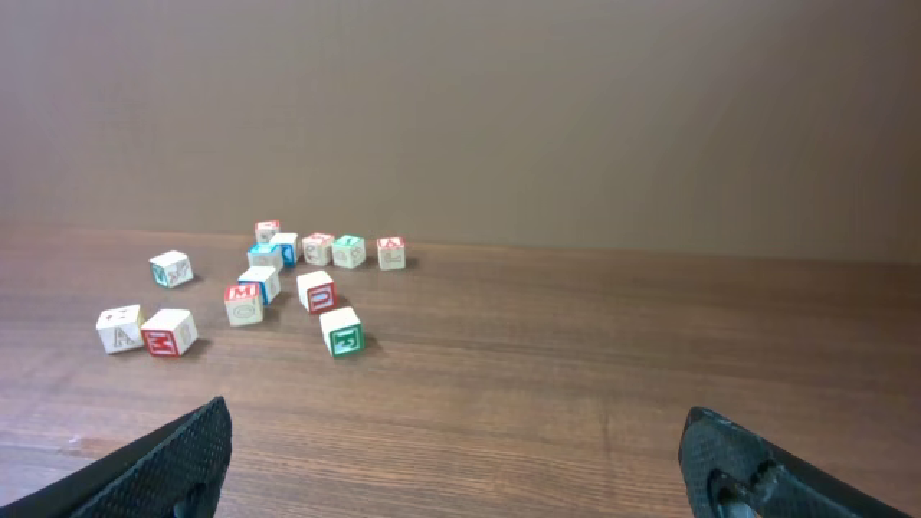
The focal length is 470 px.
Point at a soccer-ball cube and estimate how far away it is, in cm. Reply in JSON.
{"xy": [340, 324], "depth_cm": 41.2}
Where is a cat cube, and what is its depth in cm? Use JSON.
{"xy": [170, 333], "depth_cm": 40.5}
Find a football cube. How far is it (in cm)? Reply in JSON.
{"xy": [170, 266], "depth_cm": 52.2}
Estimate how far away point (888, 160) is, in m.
0.53
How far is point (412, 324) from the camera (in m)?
0.46
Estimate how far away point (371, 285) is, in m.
0.53
